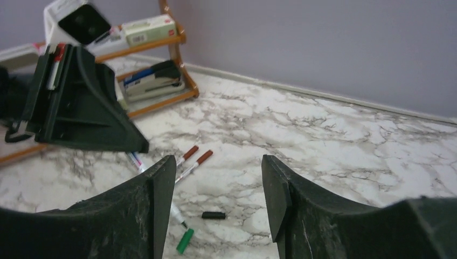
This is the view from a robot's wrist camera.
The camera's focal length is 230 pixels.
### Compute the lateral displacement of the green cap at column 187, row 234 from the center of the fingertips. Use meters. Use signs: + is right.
-0.064

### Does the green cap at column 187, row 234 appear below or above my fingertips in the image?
below

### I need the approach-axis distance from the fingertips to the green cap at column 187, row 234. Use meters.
0.035

